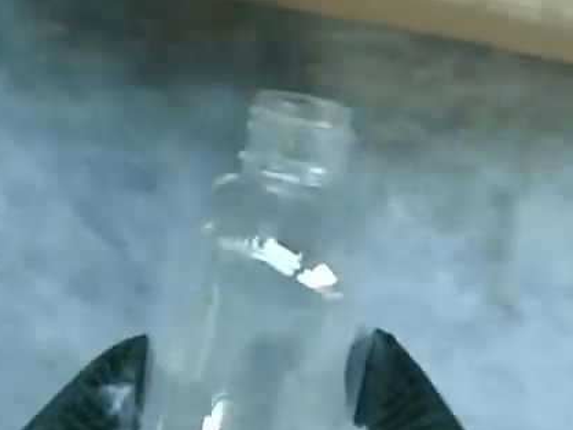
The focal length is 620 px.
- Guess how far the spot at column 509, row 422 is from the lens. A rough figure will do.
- 0.13 metres
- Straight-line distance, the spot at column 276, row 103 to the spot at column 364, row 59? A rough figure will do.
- 0.02 metres
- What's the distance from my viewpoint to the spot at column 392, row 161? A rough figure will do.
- 0.12 metres
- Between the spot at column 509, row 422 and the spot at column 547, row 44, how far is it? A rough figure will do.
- 0.08 metres
